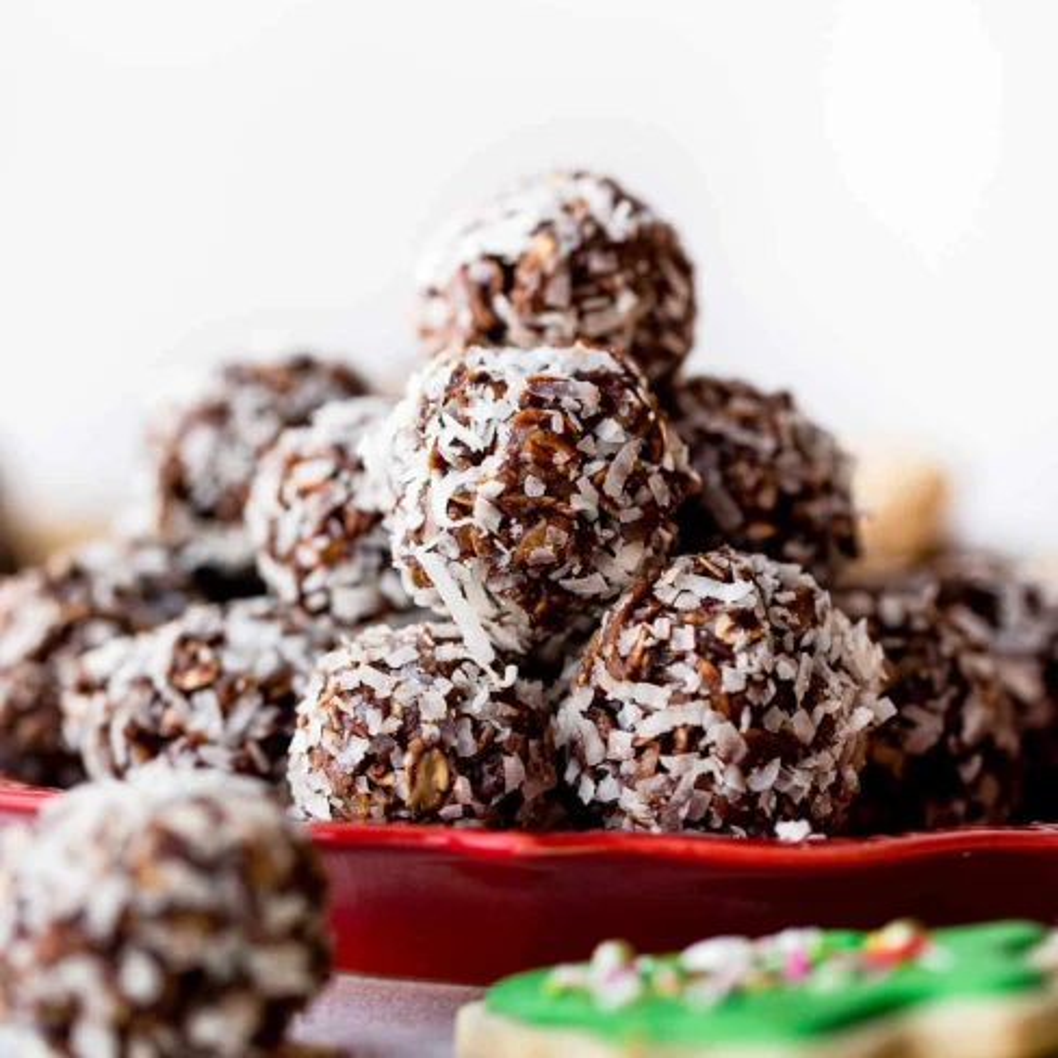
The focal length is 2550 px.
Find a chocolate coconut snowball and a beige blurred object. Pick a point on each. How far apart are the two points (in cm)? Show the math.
Chocolate coconut snowball: at (723, 701), depth ≈ 25.9 cm
Beige blurred object: at (900, 508), depth ≈ 45.0 cm
Gap in the image plane ≈ 5.0 cm
Depth gap = 45.0 − 25.9 = 19.1 cm
Distance = √(gap in the image plane² + depth gap²) = √(5.0² + 19.1²) = 19.7 cm
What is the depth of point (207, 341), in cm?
56.1
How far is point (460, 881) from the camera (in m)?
0.259
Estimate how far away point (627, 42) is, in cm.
50.8
